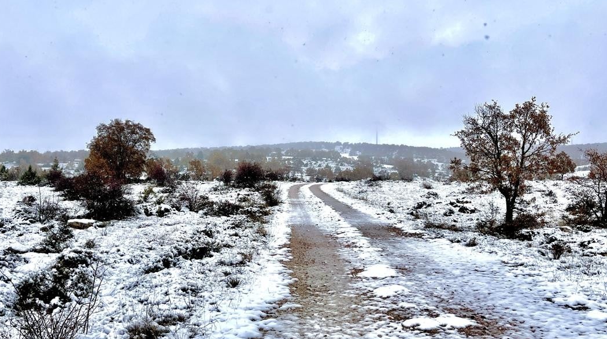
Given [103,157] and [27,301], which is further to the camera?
[103,157]

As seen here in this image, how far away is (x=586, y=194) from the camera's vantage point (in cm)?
1845

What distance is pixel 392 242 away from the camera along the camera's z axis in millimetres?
14245

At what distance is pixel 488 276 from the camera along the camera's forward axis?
9300 millimetres

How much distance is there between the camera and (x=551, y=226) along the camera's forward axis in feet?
54.1

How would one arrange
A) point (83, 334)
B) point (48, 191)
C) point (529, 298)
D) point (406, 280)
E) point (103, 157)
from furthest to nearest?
point (103, 157) > point (48, 191) > point (406, 280) > point (529, 298) > point (83, 334)

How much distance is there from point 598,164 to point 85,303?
73.9ft

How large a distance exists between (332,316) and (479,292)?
3.87 metres

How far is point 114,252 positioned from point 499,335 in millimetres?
10846

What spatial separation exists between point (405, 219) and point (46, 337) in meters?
18.8

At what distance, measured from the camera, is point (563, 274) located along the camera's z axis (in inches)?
356

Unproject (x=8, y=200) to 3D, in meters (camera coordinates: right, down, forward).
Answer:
(-20.30, 2.16, 21.08)

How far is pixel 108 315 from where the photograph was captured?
659 cm

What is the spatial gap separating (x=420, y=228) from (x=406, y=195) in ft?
70.3

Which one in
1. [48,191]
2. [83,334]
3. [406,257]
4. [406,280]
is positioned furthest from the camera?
[48,191]

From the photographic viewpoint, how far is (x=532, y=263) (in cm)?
1019

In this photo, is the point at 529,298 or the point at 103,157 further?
the point at 103,157

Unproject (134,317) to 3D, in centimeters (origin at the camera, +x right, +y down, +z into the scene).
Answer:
(-353, 308, 653)

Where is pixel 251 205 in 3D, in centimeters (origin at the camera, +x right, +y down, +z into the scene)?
(-433, 297, 2636)

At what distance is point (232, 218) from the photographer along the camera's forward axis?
1930 centimetres

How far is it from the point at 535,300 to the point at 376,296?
3.44 meters

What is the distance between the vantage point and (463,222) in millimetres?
19058

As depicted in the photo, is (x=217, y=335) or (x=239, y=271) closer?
(x=217, y=335)
